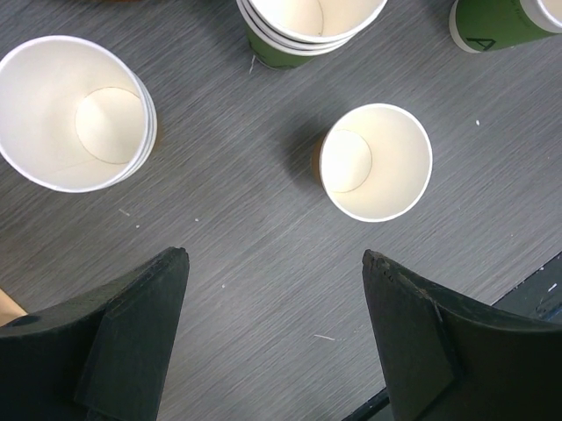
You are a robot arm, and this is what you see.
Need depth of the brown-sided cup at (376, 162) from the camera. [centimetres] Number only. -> 33.6
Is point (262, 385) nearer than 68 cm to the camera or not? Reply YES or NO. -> YES.
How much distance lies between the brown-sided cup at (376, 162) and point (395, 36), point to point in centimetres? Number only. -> 12.4
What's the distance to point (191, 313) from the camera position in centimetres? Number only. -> 35.0
